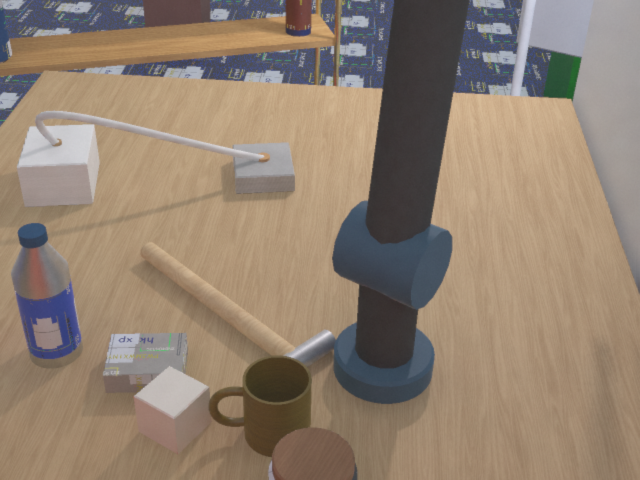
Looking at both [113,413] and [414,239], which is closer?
[414,239]

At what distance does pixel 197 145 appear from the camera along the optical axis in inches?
51.41

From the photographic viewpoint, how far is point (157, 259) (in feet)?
3.843

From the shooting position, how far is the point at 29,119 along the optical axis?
1.529m

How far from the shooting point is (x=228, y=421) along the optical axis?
3.070 ft

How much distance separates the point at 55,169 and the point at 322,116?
0.499 metres

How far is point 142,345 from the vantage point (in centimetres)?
102.3

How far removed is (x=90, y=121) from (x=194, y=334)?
1.207 ft

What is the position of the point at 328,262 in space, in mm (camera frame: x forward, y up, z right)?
(1211, -31, 12)

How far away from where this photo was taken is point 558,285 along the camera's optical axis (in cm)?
118.0

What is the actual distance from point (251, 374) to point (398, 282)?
0.611ft

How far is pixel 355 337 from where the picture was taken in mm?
1034

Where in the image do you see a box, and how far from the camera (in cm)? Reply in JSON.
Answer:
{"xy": [142, 359], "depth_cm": 100.4}

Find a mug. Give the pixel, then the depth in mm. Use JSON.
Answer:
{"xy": [269, 387], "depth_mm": 963}

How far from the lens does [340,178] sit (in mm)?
1392

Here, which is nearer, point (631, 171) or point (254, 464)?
point (254, 464)

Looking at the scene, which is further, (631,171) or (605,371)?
(631,171)

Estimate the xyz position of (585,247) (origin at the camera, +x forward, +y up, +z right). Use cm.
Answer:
(125.3, -1.1, 37.9)

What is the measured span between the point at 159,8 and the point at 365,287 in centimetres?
332.8
